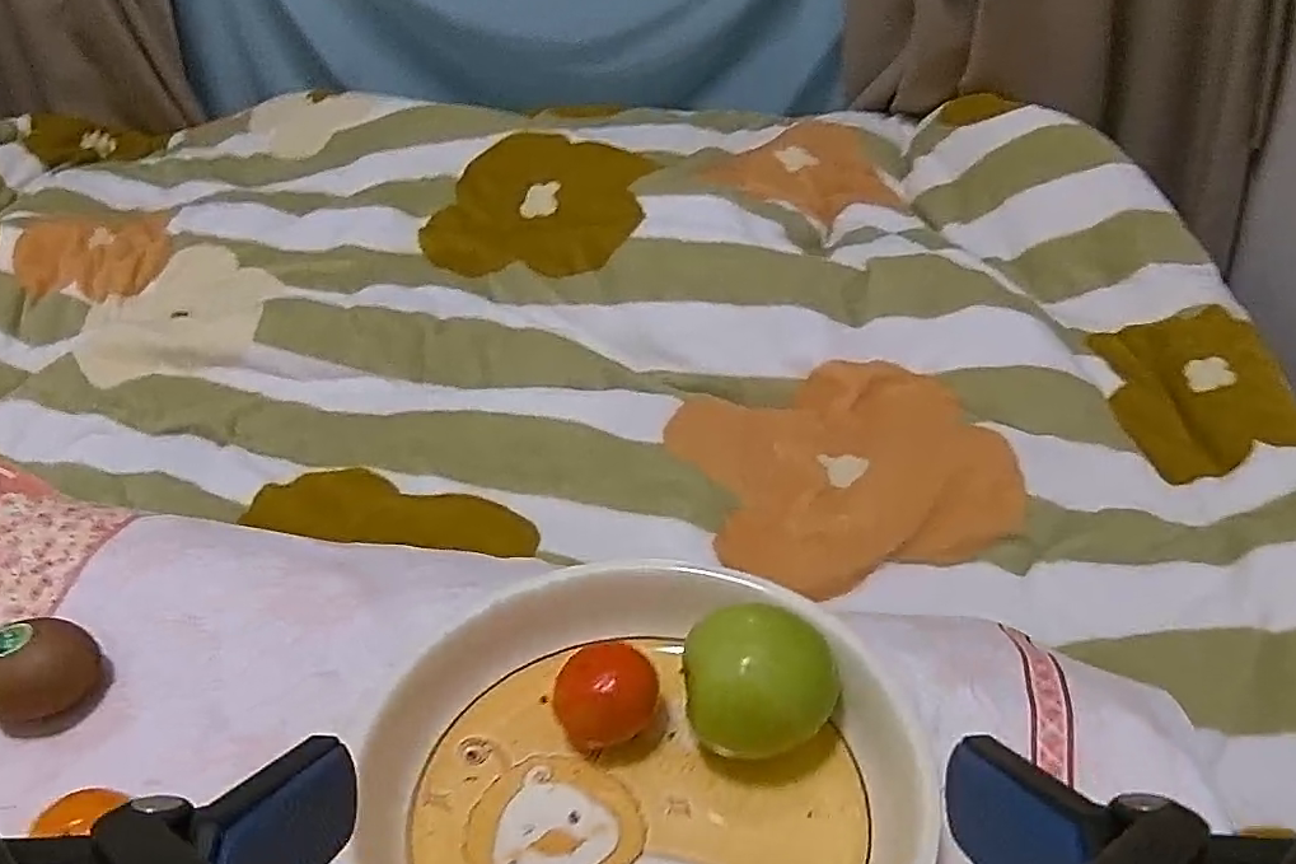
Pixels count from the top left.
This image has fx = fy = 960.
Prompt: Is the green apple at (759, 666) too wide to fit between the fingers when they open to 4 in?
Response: No

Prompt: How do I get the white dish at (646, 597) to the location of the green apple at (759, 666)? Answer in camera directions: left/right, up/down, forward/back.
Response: Right 1 in / down 1 in / back 2 in

